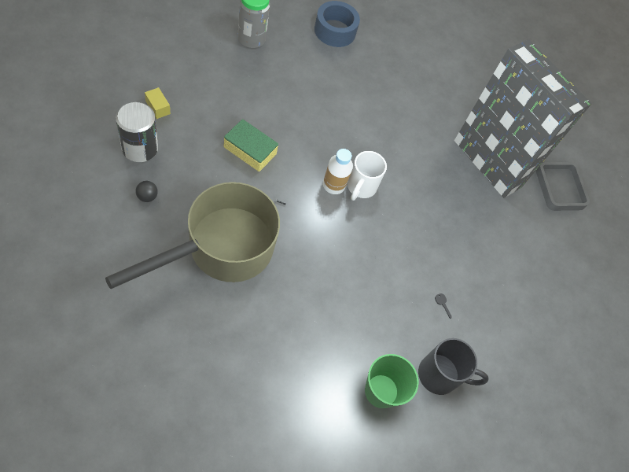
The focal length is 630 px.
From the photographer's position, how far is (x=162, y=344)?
3.738ft

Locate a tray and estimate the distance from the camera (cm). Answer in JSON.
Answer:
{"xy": [562, 186], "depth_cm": 144.8}

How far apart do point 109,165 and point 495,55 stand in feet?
3.259

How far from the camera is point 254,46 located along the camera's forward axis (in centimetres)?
149.0

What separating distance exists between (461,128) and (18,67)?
0.983m

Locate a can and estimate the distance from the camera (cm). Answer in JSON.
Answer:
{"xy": [137, 131], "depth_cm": 121.4}

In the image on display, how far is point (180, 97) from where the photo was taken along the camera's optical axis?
1.400m

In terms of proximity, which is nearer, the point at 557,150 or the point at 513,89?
the point at 513,89

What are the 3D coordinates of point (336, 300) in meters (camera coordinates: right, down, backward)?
(0.044, 0.125, -1.233)

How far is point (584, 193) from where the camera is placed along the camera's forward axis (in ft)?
4.679

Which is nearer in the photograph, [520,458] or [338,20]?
[520,458]

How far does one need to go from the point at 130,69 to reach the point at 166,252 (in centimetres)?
52.5

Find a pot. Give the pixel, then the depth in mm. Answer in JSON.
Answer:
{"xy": [222, 234], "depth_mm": 1255}

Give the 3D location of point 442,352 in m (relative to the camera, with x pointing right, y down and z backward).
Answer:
(0.241, 0.219, -1.192)

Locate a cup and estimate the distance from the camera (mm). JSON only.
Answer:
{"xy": [391, 381], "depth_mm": 1169}

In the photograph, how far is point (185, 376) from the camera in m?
1.119

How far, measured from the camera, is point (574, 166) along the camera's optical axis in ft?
4.788

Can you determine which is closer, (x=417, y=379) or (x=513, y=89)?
(x=417, y=379)

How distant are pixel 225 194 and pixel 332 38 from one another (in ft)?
1.747

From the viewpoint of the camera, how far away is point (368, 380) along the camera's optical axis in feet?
3.548

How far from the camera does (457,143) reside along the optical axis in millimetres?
1457
